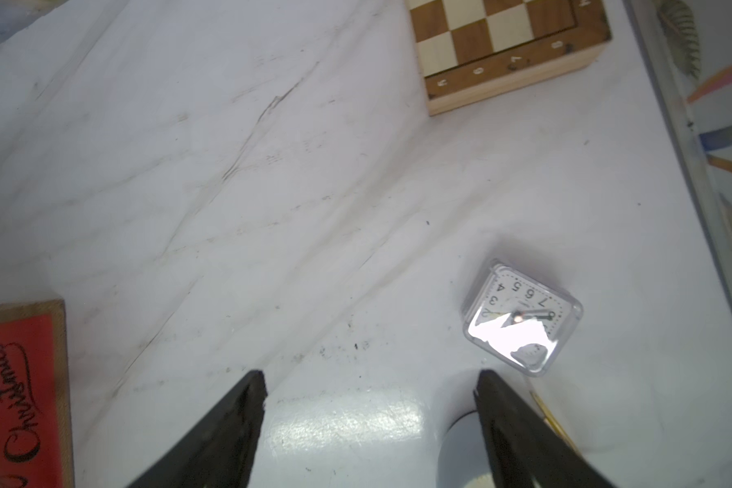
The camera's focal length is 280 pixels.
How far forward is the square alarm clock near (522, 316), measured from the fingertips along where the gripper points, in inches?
3.2 inches.

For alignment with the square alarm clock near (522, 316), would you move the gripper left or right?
Right.

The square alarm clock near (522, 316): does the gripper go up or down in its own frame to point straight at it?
Down.

